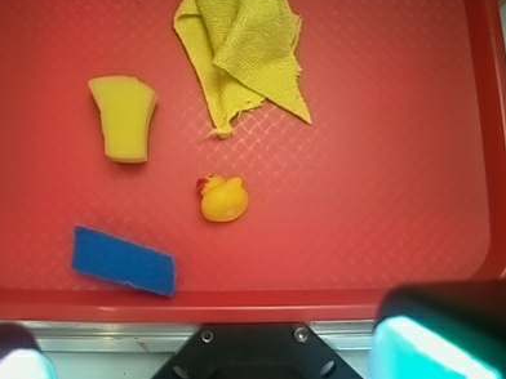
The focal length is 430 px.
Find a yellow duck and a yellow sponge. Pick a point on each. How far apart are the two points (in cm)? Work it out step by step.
Yellow duck: pixel (222, 199), depth ≈ 27.9 cm
Yellow sponge: pixel (124, 119), depth ≈ 28.3 cm
Difference in the image plane ≈ 8.4 cm
Depth difference = 28.3 − 27.9 = 0.4 cm
Distance = √(difference in the image plane² + depth difference²) = √(8.4² + 0.4²) = 8.4 cm
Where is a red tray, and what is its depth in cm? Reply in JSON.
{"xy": [470, 119], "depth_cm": 30.6}
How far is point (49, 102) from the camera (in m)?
0.30
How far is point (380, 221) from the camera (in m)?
0.29
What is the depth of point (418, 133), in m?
0.30
